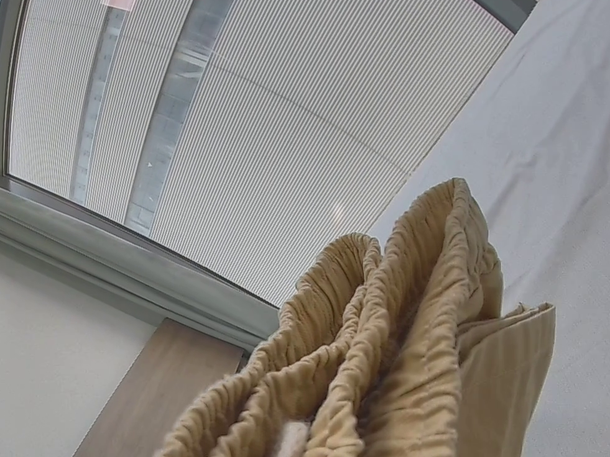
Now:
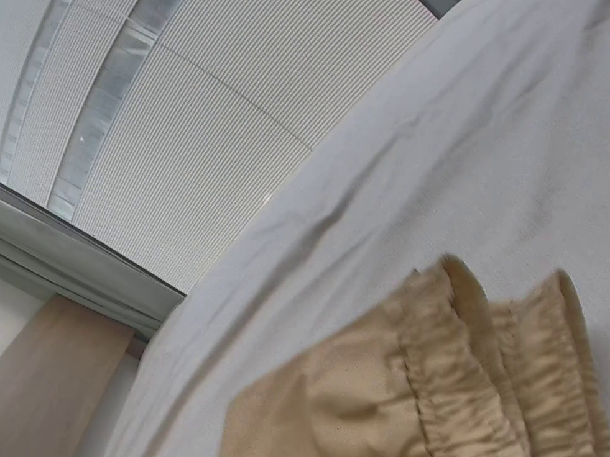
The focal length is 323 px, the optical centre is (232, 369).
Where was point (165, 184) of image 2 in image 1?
[268, 210]
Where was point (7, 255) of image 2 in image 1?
[118, 284]
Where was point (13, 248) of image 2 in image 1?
[125, 277]
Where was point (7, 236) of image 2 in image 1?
[118, 267]
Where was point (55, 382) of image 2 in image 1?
[175, 402]
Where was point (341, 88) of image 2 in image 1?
[429, 105]
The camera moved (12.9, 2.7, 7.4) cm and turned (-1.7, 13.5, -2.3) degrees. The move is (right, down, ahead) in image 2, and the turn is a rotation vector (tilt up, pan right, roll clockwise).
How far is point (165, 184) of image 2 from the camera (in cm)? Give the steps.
In image 1: (268, 210)
Lens distortion: too large to triangulate
Estimated depth ≈ 101.5 cm
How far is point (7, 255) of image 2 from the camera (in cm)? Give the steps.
In image 1: (118, 284)
Lens distortion: too large to triangulate
Estimated depth ≈ 108.9 cm
